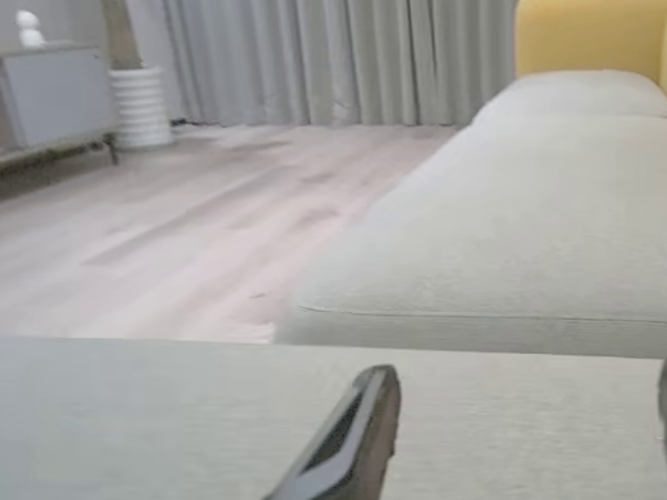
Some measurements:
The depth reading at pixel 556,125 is 1.23 meters.
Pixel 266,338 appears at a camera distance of 1.37 meters.
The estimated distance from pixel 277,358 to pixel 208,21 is 3.78 meters.
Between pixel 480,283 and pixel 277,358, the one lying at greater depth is pixel 480,283.
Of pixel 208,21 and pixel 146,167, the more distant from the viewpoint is pixel 208,21.
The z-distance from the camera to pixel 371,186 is 2.44 meters.
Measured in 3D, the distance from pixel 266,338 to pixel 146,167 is 1.85 meters.
